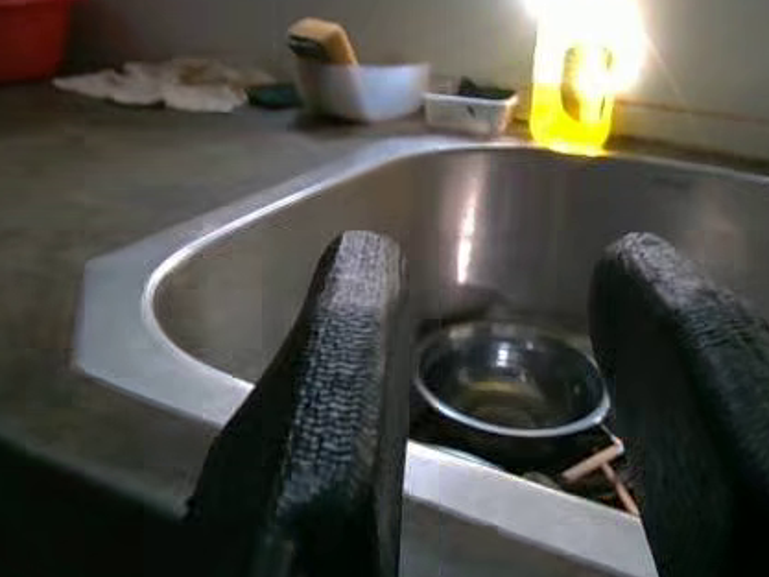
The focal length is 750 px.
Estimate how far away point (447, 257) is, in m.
0.66
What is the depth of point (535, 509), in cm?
21.6
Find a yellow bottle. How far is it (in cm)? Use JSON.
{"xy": [574, 80], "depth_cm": 65.5}
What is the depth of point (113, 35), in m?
0.95
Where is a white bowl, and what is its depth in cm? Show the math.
Location: (364, 87)
Edges: (300, 88), (421, 94)
Apparent size = sqrt((421 - 300)**2 + (94 - 88)**2) = 121 px
Actual size ~ 11.6 cm
Distance = focal length * actual size / apparent size = 750 * 11.6 / 121 = 71.9 cm
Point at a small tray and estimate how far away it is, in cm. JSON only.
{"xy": [469, 105], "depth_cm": 68.7}
